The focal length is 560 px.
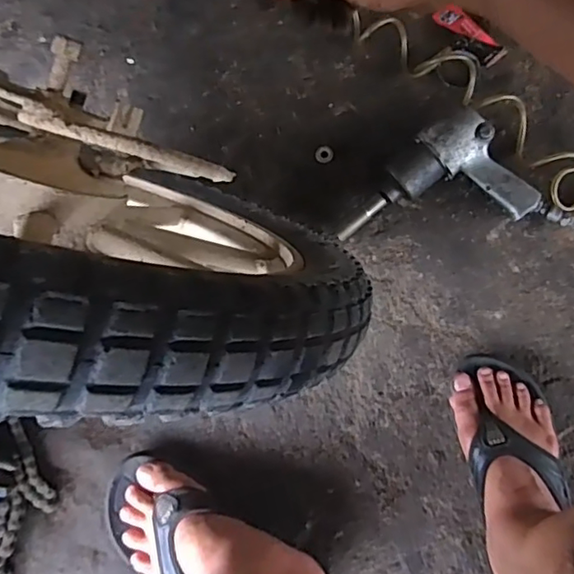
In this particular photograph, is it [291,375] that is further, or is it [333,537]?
[333,537]

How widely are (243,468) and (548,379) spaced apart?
391 millimetres

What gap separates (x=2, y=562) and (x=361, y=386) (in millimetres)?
454

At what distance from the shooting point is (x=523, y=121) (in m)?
0.722

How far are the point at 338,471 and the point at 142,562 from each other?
0.230 meters

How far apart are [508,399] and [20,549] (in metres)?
0.600

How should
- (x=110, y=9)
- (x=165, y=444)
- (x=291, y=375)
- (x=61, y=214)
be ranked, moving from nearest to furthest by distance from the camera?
1. (x=291, y=375)
2. (x=61, y=214)
3. (x=165, y=444)
4. (x=110, y=9)

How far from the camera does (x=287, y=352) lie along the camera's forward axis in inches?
13.70

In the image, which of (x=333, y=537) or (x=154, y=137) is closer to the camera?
(x=333, y=537)

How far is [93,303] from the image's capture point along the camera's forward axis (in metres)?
0.276

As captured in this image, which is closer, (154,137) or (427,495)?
(427,495)

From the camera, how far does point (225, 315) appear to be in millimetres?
312

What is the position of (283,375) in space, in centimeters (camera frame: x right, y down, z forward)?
(0.2, 5.1, 35.4)

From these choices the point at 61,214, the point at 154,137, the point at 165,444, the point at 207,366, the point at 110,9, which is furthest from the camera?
the point at 110,9

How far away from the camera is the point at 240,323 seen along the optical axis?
1.043ft

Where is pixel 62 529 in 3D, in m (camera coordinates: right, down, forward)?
(-0.255, 0.283, 0.794)

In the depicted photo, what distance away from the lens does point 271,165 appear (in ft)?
2.650

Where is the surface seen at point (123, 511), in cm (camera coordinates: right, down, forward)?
(-17.4, 25.0, 73.9)

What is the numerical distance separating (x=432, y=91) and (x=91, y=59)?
53.2 centimetres

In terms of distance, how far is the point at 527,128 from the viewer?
2.376 ft

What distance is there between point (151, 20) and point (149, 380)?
793 millimetres

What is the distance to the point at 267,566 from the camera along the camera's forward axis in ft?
2.042

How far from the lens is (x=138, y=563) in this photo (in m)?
0.713
